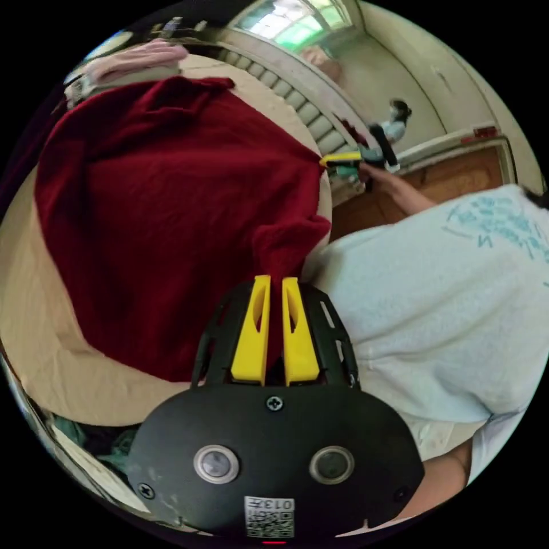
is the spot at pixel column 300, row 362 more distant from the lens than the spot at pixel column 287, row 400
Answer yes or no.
Yes

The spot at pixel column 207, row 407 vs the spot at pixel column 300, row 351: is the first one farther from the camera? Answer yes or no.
No

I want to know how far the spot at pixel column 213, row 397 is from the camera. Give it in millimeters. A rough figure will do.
45 millimeters

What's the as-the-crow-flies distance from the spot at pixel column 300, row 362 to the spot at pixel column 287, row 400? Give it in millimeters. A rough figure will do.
22 millimeters

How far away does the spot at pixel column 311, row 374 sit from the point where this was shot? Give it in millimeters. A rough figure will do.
63 millimeters

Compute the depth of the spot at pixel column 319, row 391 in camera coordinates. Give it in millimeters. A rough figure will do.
49 millimeters

